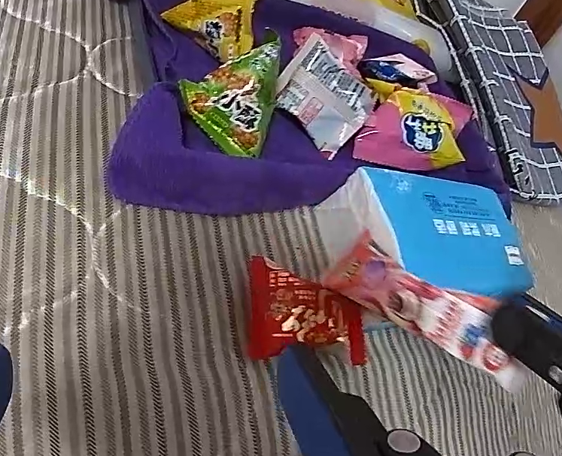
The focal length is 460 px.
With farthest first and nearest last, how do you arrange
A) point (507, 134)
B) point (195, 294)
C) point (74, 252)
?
point (507, 134), point (195, 294), point (74, 252)

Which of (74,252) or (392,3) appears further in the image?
(392,3)

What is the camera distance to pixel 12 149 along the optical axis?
8.91 inches

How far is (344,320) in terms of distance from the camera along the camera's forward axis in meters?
0.252

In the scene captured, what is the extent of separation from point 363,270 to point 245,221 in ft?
0.268

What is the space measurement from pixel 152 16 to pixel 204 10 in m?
0.039

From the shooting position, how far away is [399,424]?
0.261 meters

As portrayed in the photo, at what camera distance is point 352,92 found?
32.9 centimetres

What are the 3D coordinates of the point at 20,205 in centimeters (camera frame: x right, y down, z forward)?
(-13.4, -1.2, 21.2)

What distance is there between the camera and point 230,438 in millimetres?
206

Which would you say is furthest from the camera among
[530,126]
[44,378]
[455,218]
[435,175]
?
[530,126]

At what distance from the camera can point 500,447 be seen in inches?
11.84

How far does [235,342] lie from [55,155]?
146 millimetres

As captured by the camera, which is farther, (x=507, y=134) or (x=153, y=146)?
(x=507, y=134)

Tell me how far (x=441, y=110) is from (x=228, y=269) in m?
0.229

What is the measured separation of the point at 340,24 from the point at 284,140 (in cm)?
18.3

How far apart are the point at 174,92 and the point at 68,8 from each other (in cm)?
15.0

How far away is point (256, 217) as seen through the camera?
286 mm

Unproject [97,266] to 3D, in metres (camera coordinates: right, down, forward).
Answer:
(-0.091, 0.020, 0.218)

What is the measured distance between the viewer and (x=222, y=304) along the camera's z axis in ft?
0.797

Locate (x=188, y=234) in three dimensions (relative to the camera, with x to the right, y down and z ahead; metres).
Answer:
(-0.052, 0.004, 0.255)

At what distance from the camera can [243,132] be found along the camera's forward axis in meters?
0.285

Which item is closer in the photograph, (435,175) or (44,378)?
(44,378)
